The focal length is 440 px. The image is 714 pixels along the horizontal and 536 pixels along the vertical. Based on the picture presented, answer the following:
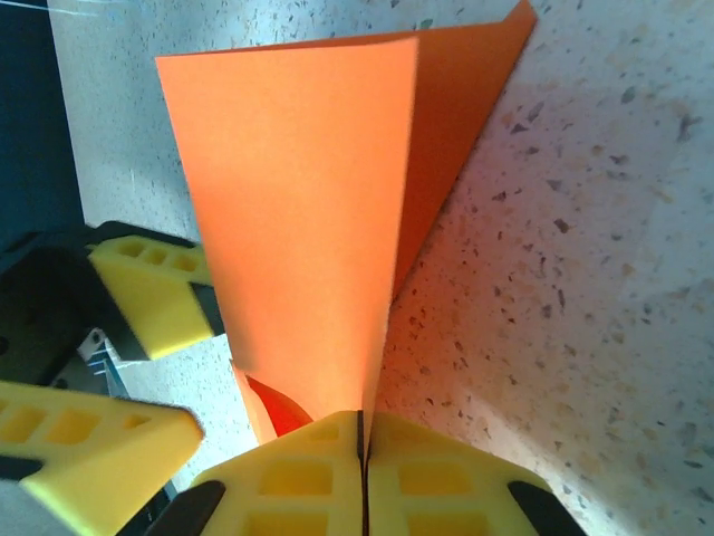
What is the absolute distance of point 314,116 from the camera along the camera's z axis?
8.4 centimetres

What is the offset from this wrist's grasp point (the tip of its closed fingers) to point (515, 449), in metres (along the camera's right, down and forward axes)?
(0.033, 0.004, 0.002)

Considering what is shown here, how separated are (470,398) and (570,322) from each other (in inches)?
1.31

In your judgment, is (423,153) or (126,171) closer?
(423,153)

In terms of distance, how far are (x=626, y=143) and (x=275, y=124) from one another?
0.213ft

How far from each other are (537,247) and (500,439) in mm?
45

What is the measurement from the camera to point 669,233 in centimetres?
6.6

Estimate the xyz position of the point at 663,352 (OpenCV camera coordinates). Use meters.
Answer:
(0.049, 0.013, 0.069)

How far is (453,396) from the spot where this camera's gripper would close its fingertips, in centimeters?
2.7

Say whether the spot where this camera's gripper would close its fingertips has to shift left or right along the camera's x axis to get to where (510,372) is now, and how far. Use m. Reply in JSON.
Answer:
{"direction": "right", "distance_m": 0.031}

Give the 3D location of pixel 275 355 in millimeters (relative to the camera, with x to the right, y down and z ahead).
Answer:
(-25, 25, 133)

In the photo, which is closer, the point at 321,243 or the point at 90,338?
the point at 321,243

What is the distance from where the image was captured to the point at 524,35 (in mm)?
77

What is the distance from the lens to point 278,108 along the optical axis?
89mm

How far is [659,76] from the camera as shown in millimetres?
63

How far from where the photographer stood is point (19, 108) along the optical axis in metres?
0.59

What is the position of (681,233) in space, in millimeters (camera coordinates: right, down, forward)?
(48, -6, 65)

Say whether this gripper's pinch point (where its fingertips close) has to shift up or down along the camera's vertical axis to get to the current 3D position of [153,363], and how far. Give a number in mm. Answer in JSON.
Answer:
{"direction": "down", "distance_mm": 49}

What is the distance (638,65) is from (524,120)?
0.064 ft

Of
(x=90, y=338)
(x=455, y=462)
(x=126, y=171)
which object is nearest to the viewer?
(x=455, y=462)

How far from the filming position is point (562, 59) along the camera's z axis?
0.240ft

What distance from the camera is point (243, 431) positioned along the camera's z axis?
9.24 inches

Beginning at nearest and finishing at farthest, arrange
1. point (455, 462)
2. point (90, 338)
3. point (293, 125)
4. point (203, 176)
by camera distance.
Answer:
point (455, 462) → point (293, 125) → point (203, 176) → point (90, 338)

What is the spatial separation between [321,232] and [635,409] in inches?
2.66

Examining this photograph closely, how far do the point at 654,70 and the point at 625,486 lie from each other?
7.0 centimetres

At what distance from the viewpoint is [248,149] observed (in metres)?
0.10
